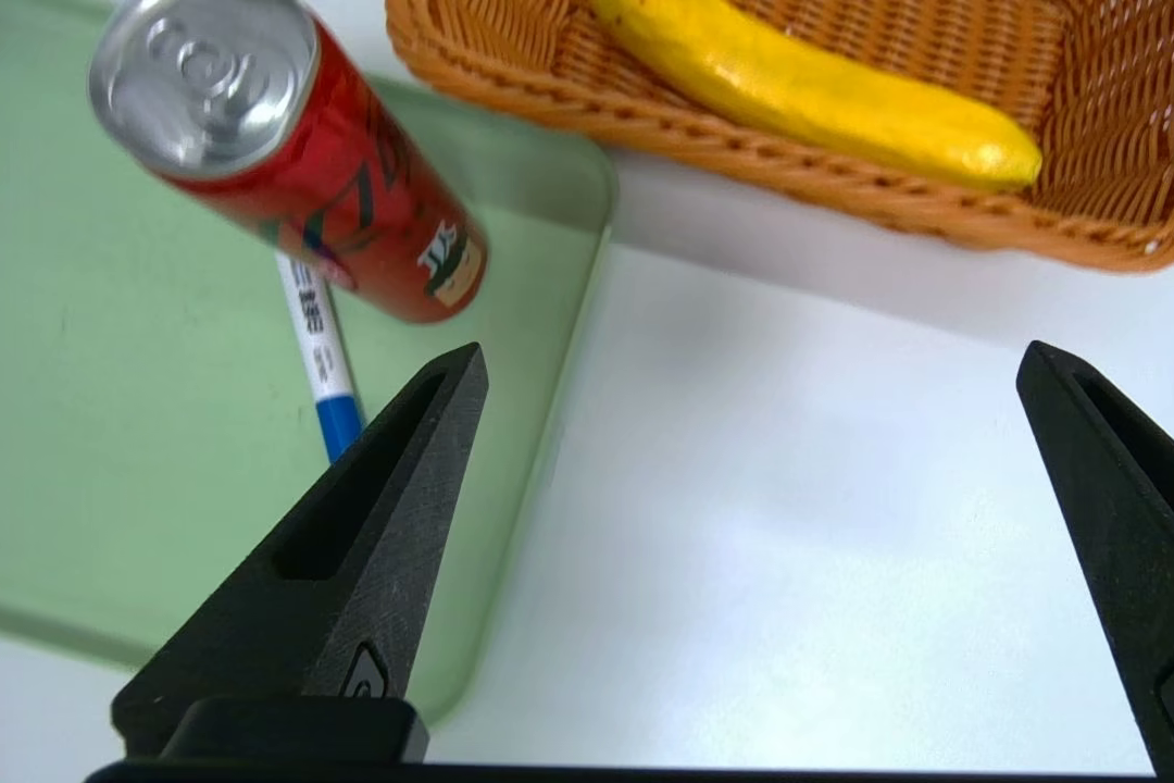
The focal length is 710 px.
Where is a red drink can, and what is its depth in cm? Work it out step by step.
Location: (358, 197)
Edges: (249, 231), (350, 61)
Apparent size = √((350 - 249)² + (231 - 61)²) = 198 px
True size ≈ 5.3 cm
Distance from the camera = focal length · true size / apparent size = 710 · 5.3 / 198 = 19.0 cm
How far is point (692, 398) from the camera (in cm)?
30.9
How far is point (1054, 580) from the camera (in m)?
0.302
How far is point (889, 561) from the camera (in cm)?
30.1
